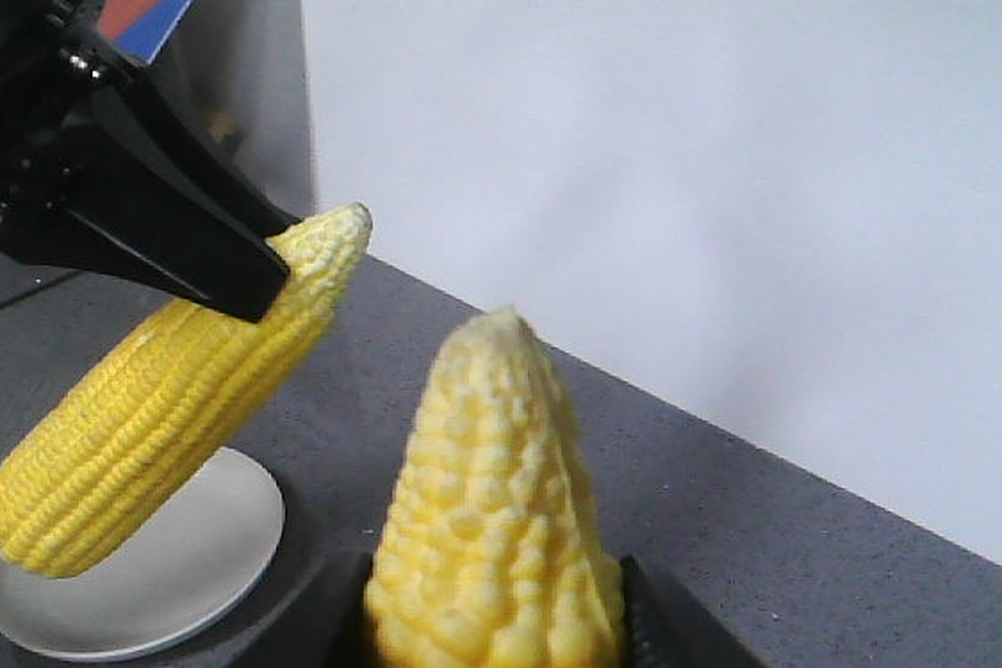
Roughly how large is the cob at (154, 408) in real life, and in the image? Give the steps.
True span ≈ 17.0 cm
Edge pixels: (5, 558), (358, 205)
Span in pixels = √((358 − 5)² + (558 − 205)²) = 499 px
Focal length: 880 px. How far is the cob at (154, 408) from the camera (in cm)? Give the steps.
Depth = focal length × true span / span in pixels = 880 × 17.0 / 499 = 30.0 cm
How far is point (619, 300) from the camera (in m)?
0.775
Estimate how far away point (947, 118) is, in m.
0.539
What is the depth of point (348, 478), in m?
0.719
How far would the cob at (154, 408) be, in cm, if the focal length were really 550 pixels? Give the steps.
Depth = focal length × true span / span in pixels = 550 × 17.0 / 499 = 18.7 cm
